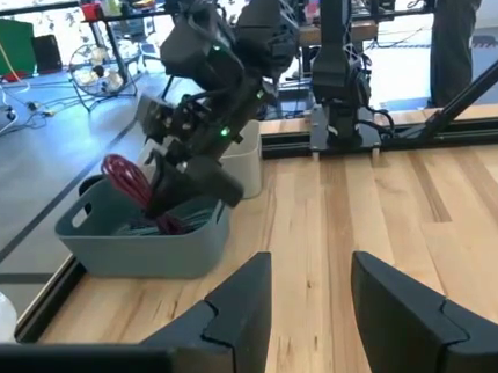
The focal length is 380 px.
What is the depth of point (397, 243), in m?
0.48
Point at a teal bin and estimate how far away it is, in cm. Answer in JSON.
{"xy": [182, 255], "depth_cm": 44.4}
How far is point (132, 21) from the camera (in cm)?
395.5
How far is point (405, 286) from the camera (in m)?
0.08
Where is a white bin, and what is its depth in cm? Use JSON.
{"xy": [242, 156], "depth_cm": 56.2}
